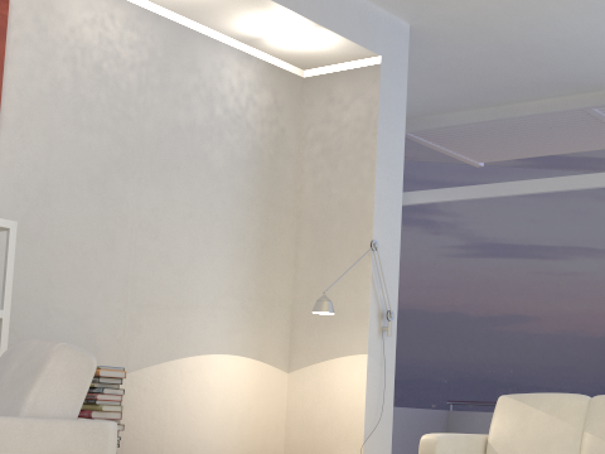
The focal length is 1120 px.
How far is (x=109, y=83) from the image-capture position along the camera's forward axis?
702 cm

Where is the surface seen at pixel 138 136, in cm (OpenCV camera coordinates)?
(-104, -57, 718)

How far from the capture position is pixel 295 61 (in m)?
8.36

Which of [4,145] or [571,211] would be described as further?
[571,211]

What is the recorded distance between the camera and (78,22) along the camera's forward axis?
6.87 m

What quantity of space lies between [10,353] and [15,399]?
394 mm

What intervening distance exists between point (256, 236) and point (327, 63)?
142 centimetres

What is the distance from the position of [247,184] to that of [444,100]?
3020 mm

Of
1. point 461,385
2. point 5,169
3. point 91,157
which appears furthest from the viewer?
point 461,385

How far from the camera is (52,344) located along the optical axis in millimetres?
3899

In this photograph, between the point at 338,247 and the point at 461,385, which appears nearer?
the point at 338,247

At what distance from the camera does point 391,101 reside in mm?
8190

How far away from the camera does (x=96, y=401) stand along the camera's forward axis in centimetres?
620

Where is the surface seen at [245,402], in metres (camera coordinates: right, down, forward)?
(-0.40, 1.23, 7.79)

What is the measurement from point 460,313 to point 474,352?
53cm

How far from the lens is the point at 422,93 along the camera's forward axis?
10.2m

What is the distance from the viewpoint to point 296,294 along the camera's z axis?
27.0 feet

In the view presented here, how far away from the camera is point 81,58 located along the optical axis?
686 cm

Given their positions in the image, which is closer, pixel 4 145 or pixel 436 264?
pixel 4 145

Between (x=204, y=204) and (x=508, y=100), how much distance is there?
376 cm

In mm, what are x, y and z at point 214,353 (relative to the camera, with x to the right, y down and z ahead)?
(-594, 862, 7584)

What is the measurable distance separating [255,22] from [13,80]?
1824 millimetres

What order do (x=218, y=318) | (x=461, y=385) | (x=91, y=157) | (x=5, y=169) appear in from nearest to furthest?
(x=5, y=169) < (x=91, y=157) < (x=218, y=318) < (x=461, y=385)
